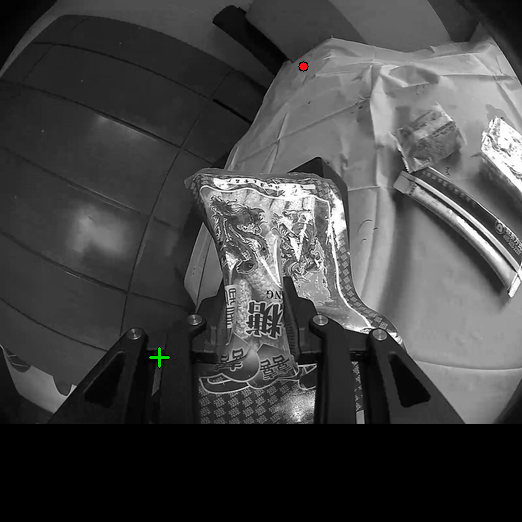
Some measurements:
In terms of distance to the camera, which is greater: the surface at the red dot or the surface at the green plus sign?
the surface at the red dot

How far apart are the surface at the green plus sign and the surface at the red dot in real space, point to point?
79.2cm

